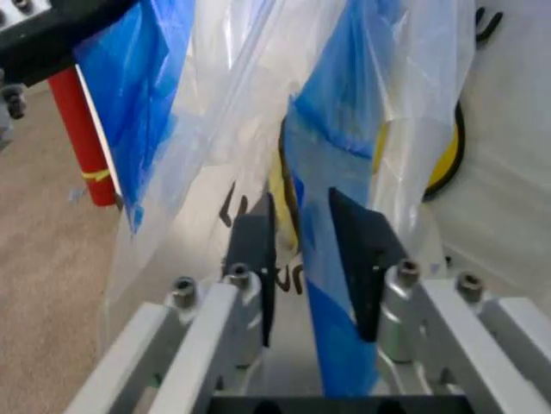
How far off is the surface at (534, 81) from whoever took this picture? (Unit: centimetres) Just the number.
18.3
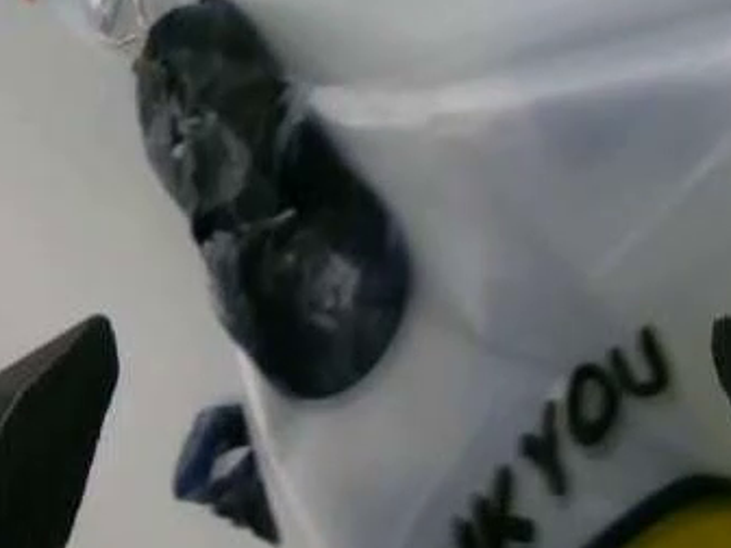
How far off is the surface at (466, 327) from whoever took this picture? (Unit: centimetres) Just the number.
22.1
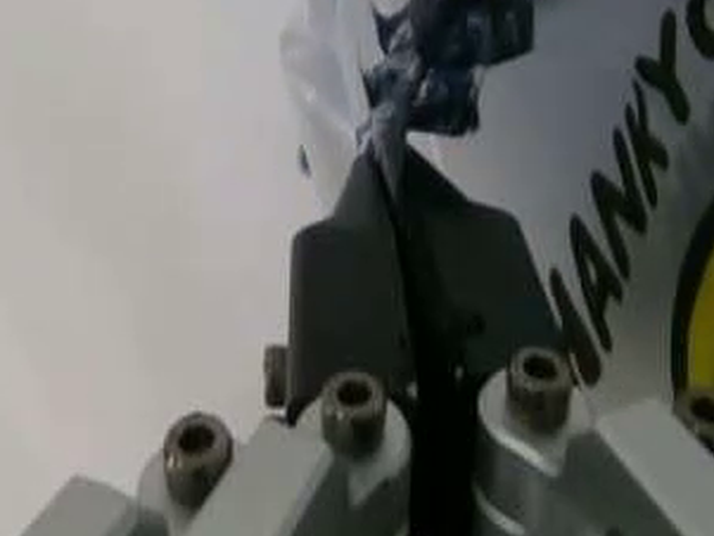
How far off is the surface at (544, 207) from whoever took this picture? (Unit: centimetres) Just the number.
25.0
